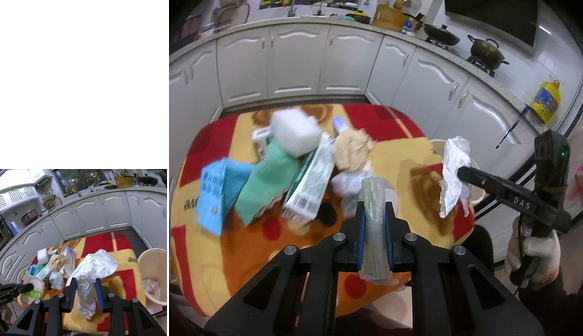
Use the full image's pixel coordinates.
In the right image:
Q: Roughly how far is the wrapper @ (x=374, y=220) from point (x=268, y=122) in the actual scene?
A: Around 30.4 centimetres
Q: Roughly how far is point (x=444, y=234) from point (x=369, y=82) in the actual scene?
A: Around 146.0 centimetres
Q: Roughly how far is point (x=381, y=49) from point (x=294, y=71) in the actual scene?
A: Around 74.4 centimetres
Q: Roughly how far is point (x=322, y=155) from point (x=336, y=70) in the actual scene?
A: Around 128.4 centimetres
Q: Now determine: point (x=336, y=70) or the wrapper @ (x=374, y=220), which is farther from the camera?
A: Point (x=336, y=70)
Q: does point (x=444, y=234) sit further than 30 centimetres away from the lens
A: No
